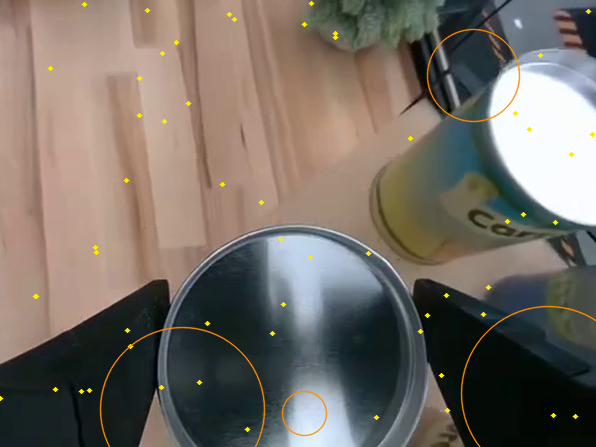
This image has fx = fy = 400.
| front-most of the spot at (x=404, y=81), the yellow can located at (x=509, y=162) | the yellow can located at (x=509, y=162) |
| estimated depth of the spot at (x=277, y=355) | 10.7 centimetres |
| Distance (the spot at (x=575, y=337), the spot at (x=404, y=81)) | 34.1 centimetres |
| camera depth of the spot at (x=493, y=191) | 15.0 centimetres |
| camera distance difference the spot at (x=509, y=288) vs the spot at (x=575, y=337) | 5.8 centimetres |
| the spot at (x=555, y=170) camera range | 14.9 centimetres |
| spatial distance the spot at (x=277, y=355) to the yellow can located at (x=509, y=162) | 10.3 centimetres |
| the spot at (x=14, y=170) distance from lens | 32.3 centimetres |
